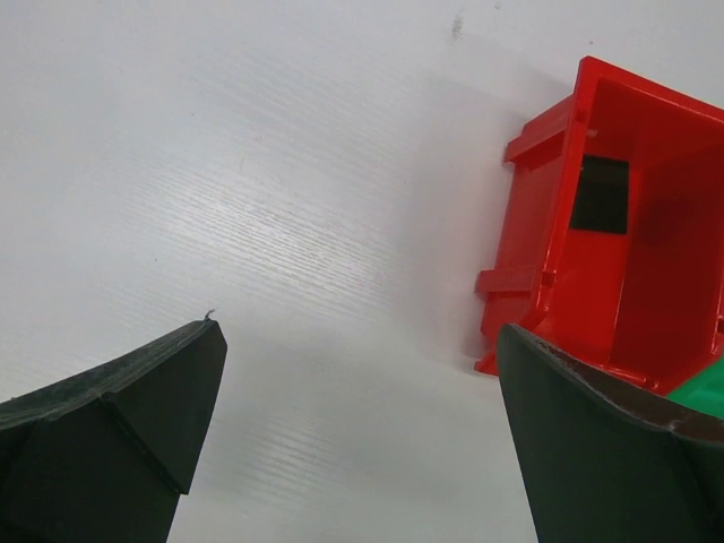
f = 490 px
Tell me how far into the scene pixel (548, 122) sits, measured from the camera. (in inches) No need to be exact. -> Around 11 inches.
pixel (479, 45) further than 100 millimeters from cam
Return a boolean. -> True
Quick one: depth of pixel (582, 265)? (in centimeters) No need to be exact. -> It's about 34 centimeters away.
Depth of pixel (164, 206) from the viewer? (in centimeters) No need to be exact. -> Depth: 29 centimeters.
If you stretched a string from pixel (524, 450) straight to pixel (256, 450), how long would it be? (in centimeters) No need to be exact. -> The distance is about 21 centimeters.
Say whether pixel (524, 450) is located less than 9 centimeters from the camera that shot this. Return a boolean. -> False
